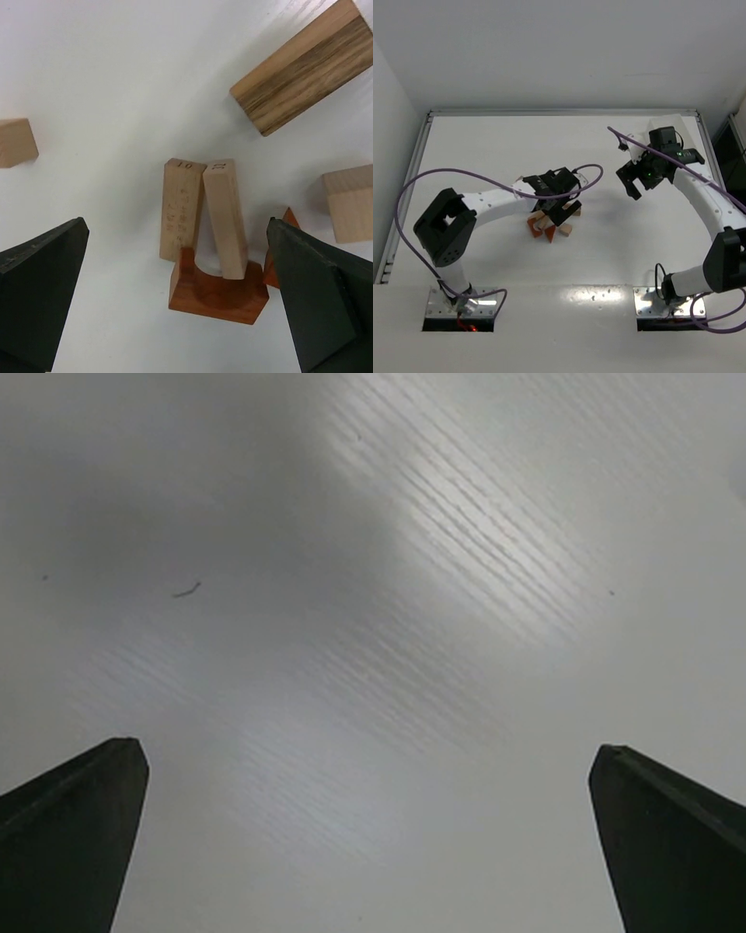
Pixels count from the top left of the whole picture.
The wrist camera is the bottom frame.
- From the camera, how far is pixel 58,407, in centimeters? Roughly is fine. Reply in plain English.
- In camera coordinates, pixel 58,407 has a depth of 25 cm.
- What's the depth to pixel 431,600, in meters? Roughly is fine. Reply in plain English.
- In this image, the depth of pixel 431,600 is roughly 0.29 m.
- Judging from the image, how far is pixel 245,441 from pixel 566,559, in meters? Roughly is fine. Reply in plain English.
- Straight-line distance, pixel 245,441 to pixel 566,559: 0.13 m.
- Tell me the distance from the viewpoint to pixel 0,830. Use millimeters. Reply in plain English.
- In camera coordinates, pixel 0,830 has a depth of 96 mm.
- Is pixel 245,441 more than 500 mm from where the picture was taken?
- no
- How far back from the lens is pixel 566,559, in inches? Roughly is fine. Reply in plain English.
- Pixel 566,559 has a depth from the camera of 11 in.
